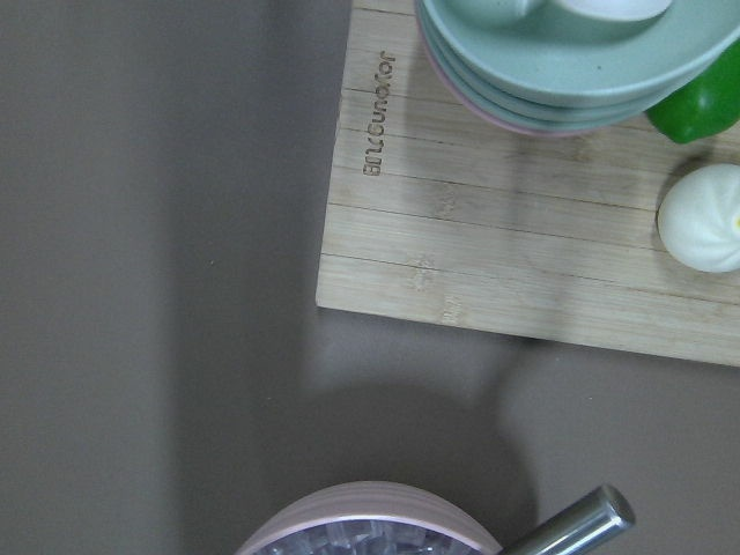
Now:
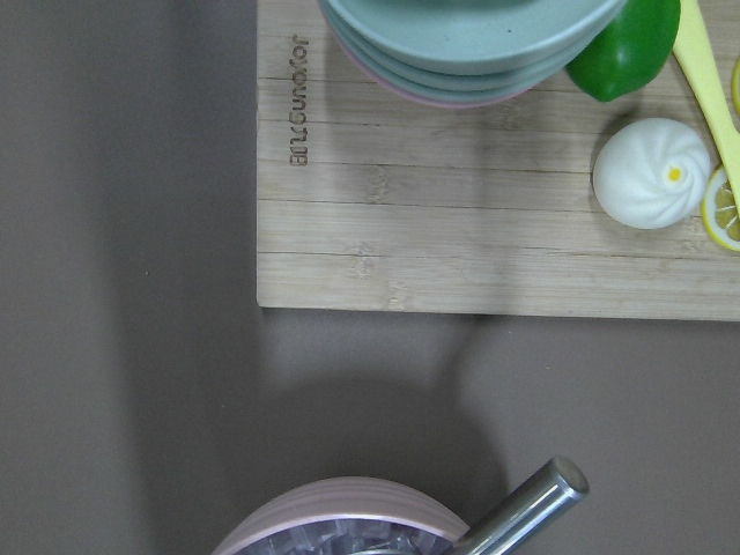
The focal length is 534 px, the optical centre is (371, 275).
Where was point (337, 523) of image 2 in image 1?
[372, 524]
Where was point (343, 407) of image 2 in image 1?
[385, 413]
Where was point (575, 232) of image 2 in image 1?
[634, 268]
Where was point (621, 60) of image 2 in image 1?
[703, 106]
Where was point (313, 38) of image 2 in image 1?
[400, 56]
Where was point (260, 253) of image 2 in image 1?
[324, 255]
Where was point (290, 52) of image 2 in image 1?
[376, 67]
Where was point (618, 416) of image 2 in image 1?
[656, 455]
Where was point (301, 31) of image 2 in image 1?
[389, 48]
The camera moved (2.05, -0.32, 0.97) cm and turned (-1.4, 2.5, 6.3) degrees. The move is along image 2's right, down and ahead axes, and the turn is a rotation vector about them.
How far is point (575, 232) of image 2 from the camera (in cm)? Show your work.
Match in image 1: (634, 268)
Lens distortion: small
With the camera's turn undone = (634, 268) rotated by (1.4, -2.5, -6.3) degrees = (603, 228)
Shift in x = 603 - 575 = 28 px
Pixels from centre = 603 - 371 = 232 px
Depth = (focal length * move right - pixels from centre * move ahead) / shift = (534 * 2.05 - 232 * 0.97) / 28 = (1094.7 - 225.04) / 28 = 869.66 / 28 = 31.1 cm
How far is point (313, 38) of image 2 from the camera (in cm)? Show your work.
Match in image 1: (400, 56)
Lens distortion: small
With the camera's turn undone = (400, 56) rotated by (1.4, -2.5, -6.3) degrees = (352, 40)
Shift in x = 352 - 313 = 39 px
Pixels from centre = 352 - 371 = -19 px
Depth = (focal length * move right - pixels from centre * move ahead) / shift = (534 * 2.05 - (-19) * 0.97) / 39 = (1094.7 - (-18.43)) / 39 = 1113.13 / 39 = 28.5 cm
